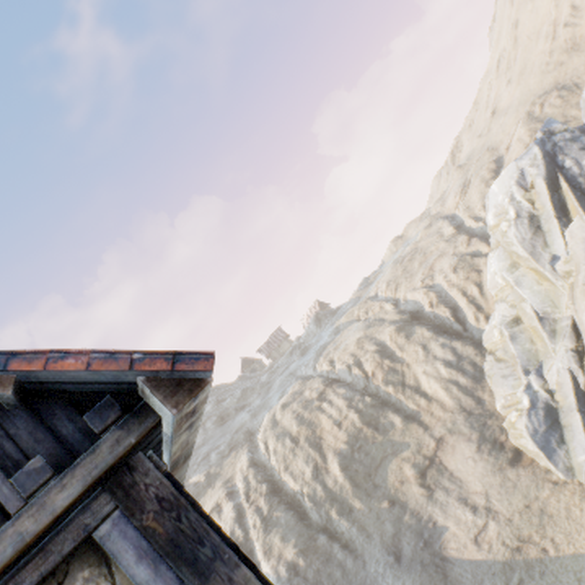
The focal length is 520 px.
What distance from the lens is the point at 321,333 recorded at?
2846 inches

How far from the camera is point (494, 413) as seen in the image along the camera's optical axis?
95.5 feet

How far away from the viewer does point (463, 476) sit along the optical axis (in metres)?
27.3

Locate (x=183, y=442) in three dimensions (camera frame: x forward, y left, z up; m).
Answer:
(3.15, 0.68, -0.92)

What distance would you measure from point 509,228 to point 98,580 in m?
30.2

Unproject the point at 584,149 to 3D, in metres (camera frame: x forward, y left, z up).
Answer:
(25.48, -13.36, 6.67)

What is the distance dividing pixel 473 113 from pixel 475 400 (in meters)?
54.7

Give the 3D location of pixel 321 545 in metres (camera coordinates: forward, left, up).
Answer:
(29.50, -1.47, -14.02)

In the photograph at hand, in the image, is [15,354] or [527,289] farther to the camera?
[527,289]

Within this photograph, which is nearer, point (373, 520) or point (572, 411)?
point (572, 411)

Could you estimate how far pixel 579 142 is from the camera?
25.7 m

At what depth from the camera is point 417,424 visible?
1282 inches

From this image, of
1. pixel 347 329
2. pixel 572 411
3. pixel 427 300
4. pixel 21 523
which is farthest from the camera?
pixel 347 329

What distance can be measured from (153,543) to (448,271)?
40.6 meters

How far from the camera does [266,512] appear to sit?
114 feet

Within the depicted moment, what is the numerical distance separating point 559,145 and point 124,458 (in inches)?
1137

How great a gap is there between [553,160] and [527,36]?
127ft

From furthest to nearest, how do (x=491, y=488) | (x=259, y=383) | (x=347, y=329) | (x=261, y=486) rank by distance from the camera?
(x=259, y=383) > (x=347, y=329) > (x=261, y=486) > (x=491, y=488)

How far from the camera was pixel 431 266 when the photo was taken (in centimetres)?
4570

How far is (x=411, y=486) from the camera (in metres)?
29.2

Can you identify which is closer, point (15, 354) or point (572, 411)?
point (15, 354)

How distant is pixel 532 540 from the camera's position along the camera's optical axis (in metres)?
22.0

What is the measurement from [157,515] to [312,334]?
74.5 meters
